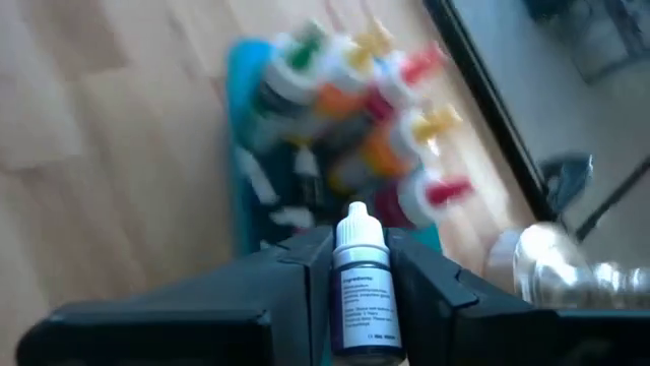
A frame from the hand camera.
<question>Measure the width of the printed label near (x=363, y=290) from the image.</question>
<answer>Approximately 1.4 cm.</answer>
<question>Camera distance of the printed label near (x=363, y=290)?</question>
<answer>Somewhere near 8.3 cm.</answer>
